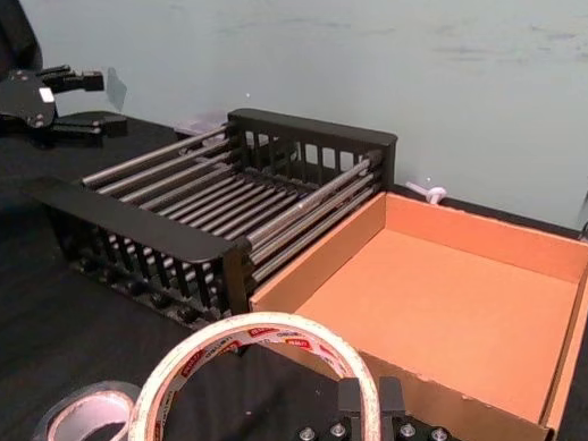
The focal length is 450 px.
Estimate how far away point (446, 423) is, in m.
0.256
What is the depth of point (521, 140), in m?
0.459
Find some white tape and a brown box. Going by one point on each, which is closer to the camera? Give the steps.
White tape: pixel (233, 332), depth ≈ 19.4 cm
Brown box: pixel (462, 304), depth ≈ 35.9 cm
Comparison: 19.4 < 35.9
Closer to the camera: white tape
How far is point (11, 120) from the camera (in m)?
0.374
